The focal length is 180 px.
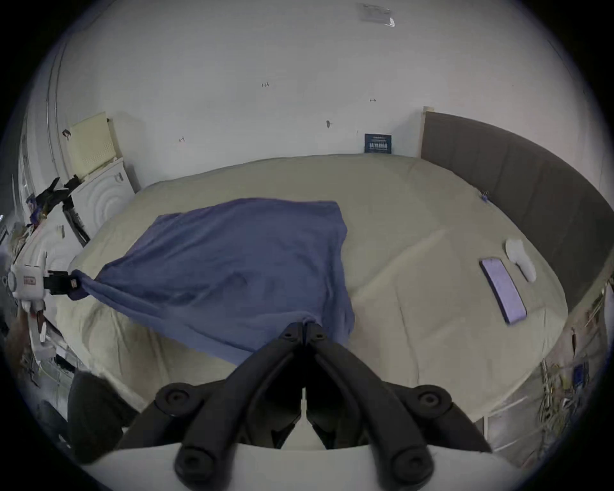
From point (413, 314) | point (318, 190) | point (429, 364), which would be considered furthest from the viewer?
point (318, 190)

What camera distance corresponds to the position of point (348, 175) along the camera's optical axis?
642mm

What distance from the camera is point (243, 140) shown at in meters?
0.95

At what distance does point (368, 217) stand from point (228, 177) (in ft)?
2.33

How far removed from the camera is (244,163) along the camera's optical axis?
1011mm

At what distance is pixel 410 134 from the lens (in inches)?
34.40

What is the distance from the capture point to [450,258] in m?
0.29

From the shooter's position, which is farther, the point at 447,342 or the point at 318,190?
the point at 318,190

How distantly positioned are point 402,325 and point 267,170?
80.3cm

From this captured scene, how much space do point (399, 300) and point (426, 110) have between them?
1.15 meters

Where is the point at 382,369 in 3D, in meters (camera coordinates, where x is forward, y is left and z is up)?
(0.184, -0.096, -0.157)

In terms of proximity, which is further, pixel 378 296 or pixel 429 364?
pixel 378 296

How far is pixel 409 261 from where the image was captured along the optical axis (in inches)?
12.07

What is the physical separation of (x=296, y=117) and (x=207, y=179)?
606 mm

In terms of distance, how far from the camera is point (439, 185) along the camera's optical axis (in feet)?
1.71

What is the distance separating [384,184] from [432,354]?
1.731 ft

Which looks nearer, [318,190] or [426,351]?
[426,351]

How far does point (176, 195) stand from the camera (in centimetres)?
72.2

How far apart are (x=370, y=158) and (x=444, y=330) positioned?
88.1 centimetres

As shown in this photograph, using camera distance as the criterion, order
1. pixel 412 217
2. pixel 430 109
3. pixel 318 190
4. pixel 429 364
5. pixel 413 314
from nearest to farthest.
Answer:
1. pixel 429 364
2. pixel 413 314
3. pixel 412 217
4. pixel 318 190
5. pixel 430 109

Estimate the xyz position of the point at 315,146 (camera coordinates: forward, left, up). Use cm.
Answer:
(98.2, -4.8, 59.7)

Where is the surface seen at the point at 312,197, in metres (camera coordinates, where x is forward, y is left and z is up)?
(0.521, -0.015, 0.143)

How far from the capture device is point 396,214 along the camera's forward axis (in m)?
0.41
